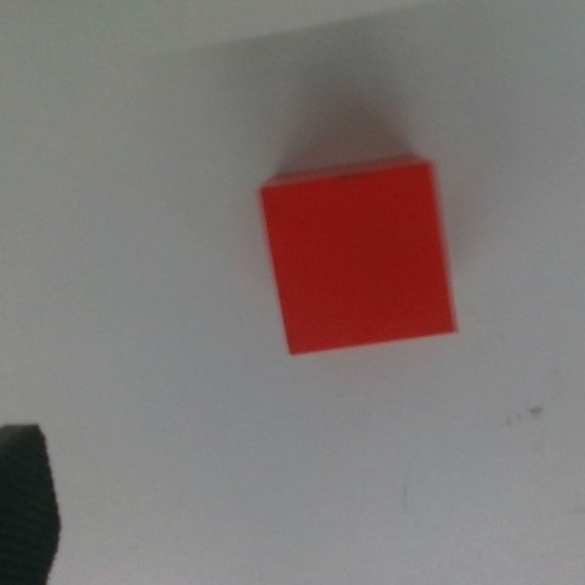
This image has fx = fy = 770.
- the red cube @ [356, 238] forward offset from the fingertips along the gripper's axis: 0.10 m.
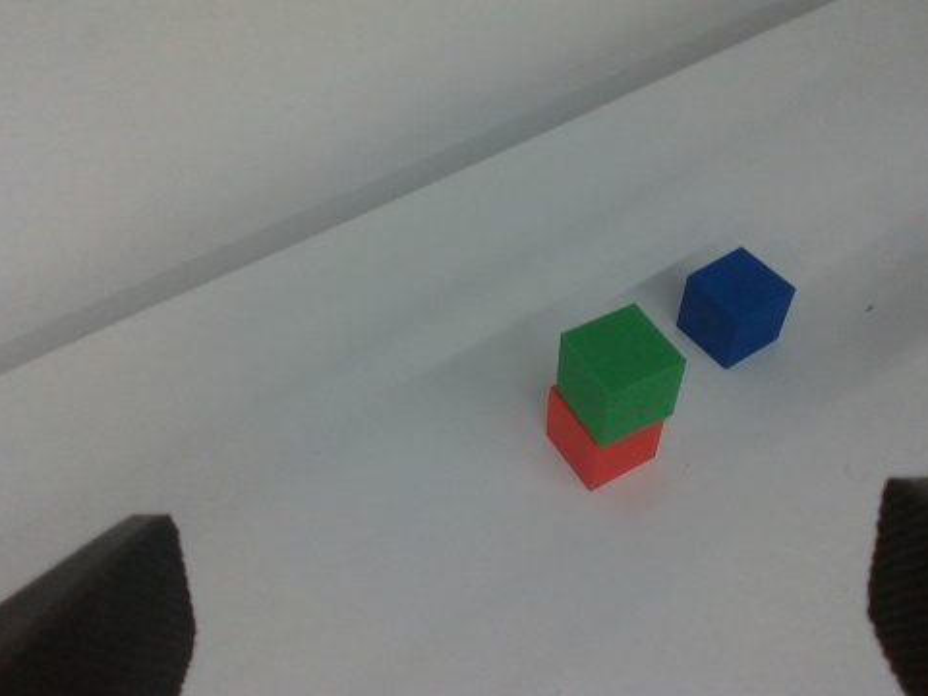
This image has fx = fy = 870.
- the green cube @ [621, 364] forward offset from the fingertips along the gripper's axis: 0.32 m.
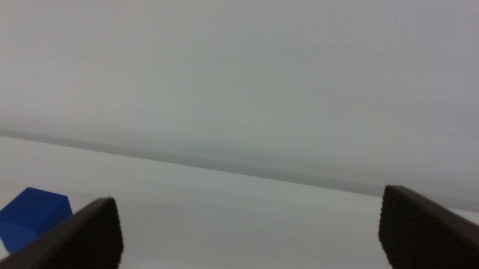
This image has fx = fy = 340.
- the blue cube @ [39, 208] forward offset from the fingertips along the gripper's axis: 0.21 m.
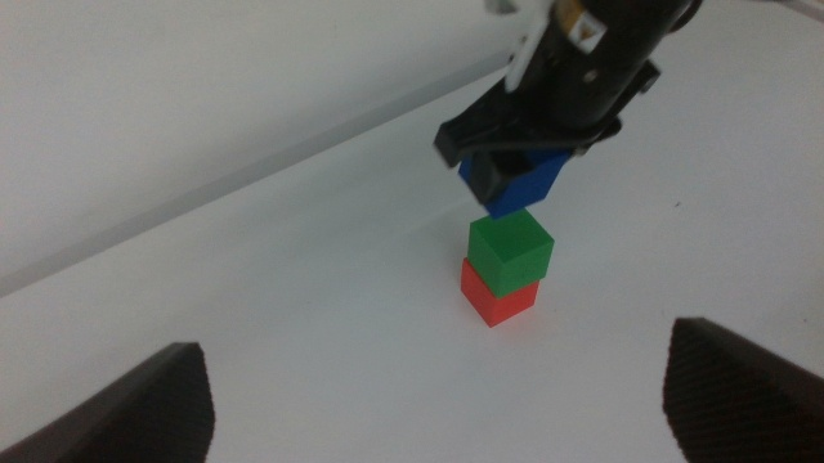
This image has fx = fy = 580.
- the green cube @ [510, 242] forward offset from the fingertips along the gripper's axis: 0.32 m.
